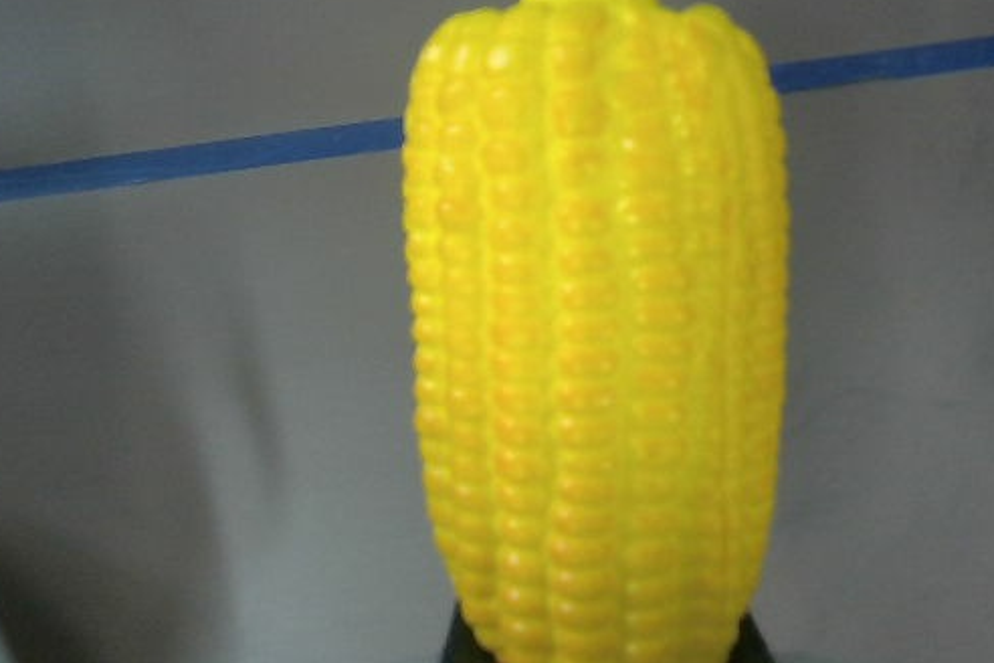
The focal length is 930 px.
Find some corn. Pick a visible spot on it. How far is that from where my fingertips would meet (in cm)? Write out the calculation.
Where the fingertips would meet: pixel (594, 622), depth ≈ 16.0 cm
Corn: pixel (597, 211), depth ≈ 10.5 cm
Ahead = object depth − fingertip depth = 10.5 − 16.0 = -5.5 cm
Right of the fingertips ≈ -0.3 cm
Down from the fingertips ≈ -6.7 cm
Straight-line distance = √(ahead² + right² + down²) = √((-5.5)² + (-0.3)² + (-6.7)²) = 8.7 cm
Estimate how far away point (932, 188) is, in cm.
29.8
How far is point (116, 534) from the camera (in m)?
0.301
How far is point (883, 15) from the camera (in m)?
0.297
